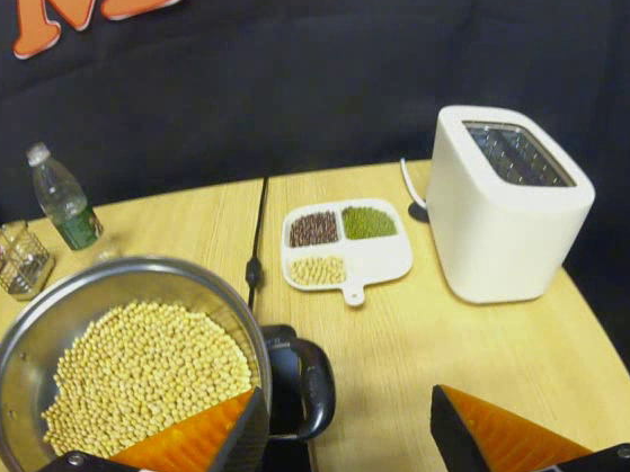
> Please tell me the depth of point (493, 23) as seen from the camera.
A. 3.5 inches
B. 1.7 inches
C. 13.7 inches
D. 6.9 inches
C
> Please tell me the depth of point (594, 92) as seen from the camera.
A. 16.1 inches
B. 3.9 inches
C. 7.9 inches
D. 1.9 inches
A
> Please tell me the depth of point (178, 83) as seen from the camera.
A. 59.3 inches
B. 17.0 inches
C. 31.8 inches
B
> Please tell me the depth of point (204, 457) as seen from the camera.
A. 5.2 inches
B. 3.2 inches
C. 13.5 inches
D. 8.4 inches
B
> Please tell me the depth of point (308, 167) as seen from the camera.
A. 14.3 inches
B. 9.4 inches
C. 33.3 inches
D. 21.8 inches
D
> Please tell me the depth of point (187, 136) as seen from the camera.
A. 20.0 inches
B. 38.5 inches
A
